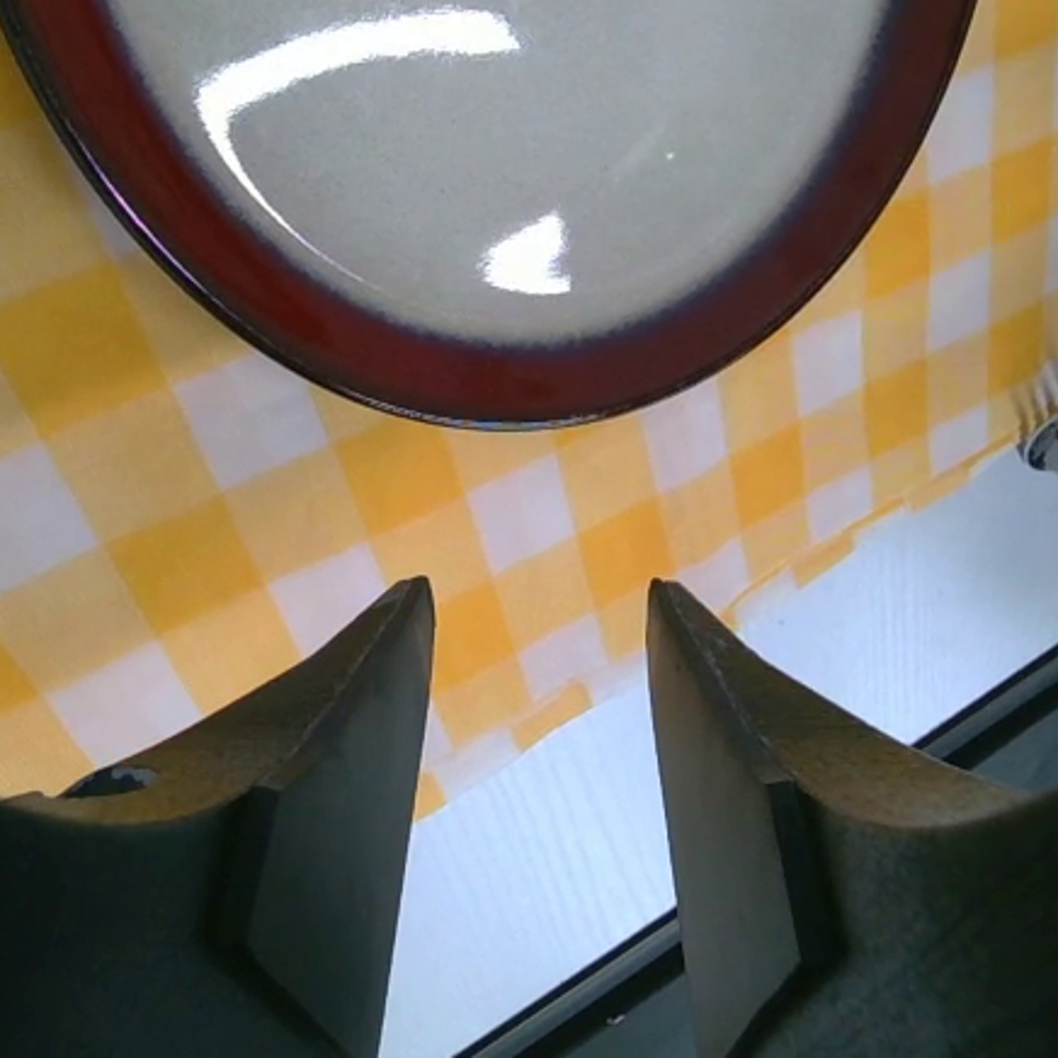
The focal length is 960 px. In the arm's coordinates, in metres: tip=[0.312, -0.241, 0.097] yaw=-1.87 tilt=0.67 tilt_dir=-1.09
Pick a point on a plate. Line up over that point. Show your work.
Plate: at (505, 158)
Going straight down, the gripper lands at: (371, 441)
Error right in the image ≈ 0.030 m
Error up in the image ≈ 0.058 m
Image right, in the arm's axes = (cos(yaw), sin(yaw)) = (cos(-1.87), sin(-1.87)) = (-0.295, -0.956)
Image up, in the arm's axes = (-sin(yaw), cos(yaw)) = (0.956, -0.295)
Move = error right · image right + error up · image up = 0.030 · (-0.295, -0.956) + 0.058 · (0.956, -0.295) = (0.047, -0.046) m
Target = tip + move = (0.312, -0.241) + (0.047, -0.046) = (0.359, -0.287) m
Length of the move = √(0.047² + (-0.046)²) = 0.066 m
Already lined up (within 0.02 m)? 0.066 ≥ 0.02, so no
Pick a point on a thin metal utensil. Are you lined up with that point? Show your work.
Thin metal utensil: at (1044, 408)
Going straight down, the gripper lands at: (371, 441)
Error right in the image ≈ 0.236 m
Error up in the image ≈ -0.033 m (measured in the arm's xy plane; from this camera angle, the point appears above the landing spot)
Image right, in the arm's axes = (cos(yaw), sin(yaw)) = (cos(-1.87), sin(-1.87)) = (-0.295, -0.956)
Image up, in the arm's axes = (-sin(yaw), cos(yaw)) = (0.956, -0.295)
Move = error right · image right + error up · image up = 0.236 · (-0.295, -0.956) + (-0.033) · (0.956, -0.295) = (-0.101, -0.216) m
Target = tip + move = (0.312, -0.241) + (-0.101, -0.216) = (0.211, -0.457) m
Length of the move = √((-0.101)² + (-0.216)²) = 0.238 m
Lined up (within 0.02 m)? 0.238 ≥ 0.02, so no
